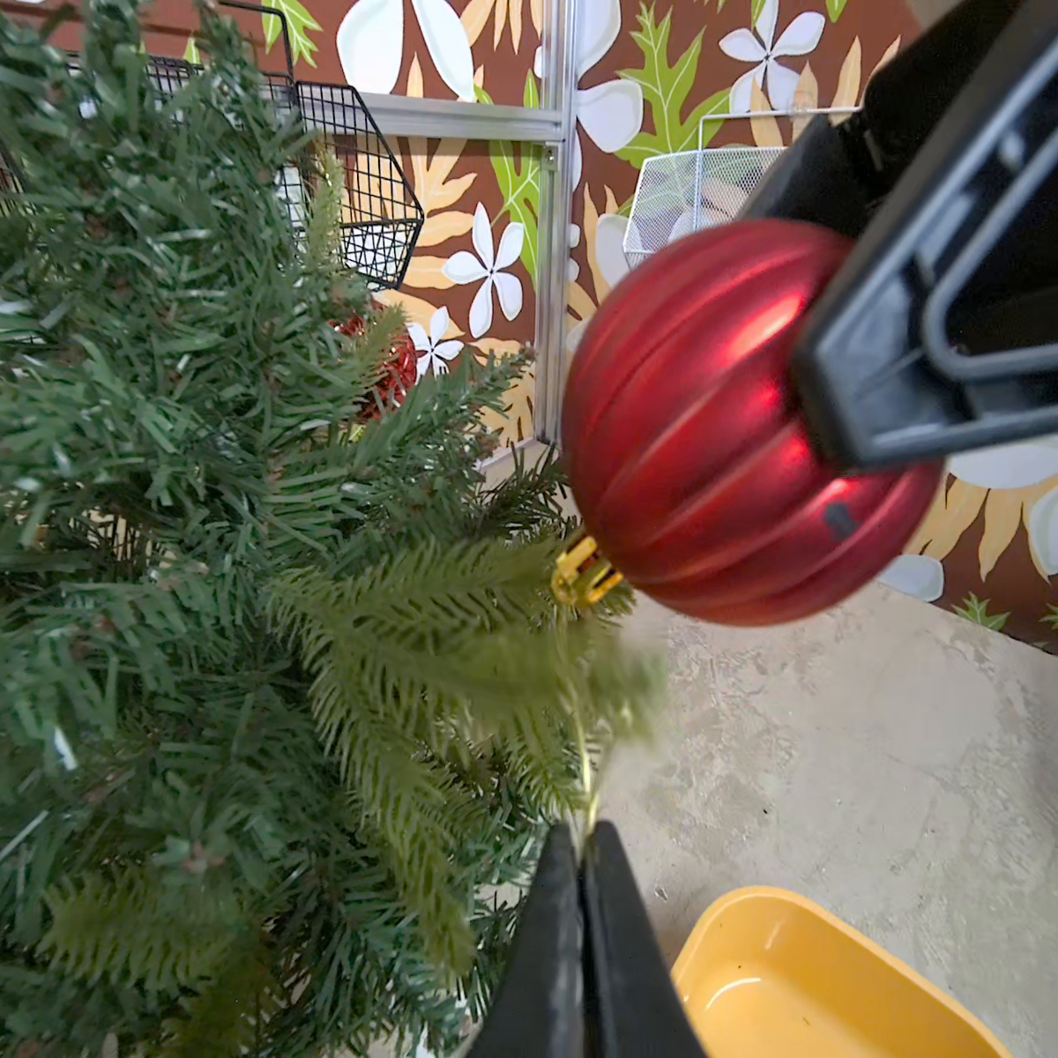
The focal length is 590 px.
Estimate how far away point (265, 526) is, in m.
0.176
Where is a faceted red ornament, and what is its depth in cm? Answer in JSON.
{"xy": [720, 516], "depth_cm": 7.3}
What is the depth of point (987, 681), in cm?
54.9
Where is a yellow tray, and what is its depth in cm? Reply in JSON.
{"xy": [786, 986], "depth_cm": 32.9}
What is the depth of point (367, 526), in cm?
17.1
